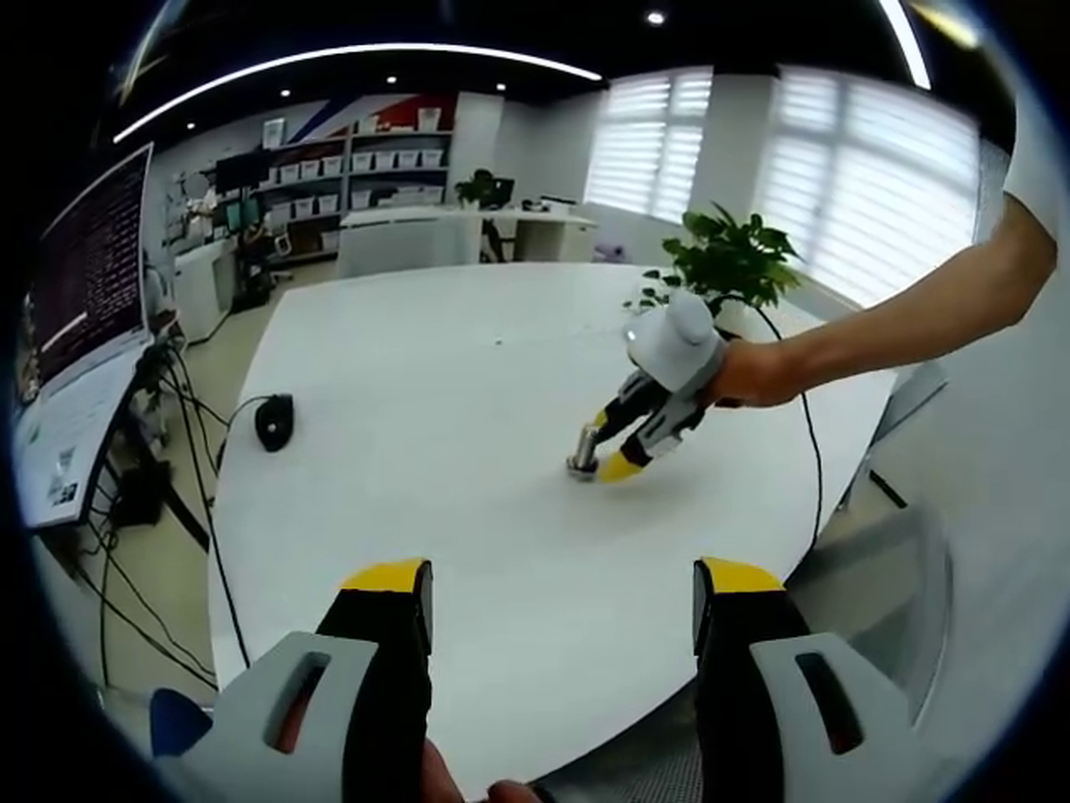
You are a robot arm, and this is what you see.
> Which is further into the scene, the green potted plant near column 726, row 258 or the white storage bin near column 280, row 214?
The white storage bin
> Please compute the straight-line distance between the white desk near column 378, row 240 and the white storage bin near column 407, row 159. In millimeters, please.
3722 mm
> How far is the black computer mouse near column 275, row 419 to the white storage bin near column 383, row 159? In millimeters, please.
4475 mm
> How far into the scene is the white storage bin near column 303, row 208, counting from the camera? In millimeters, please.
2889 mm
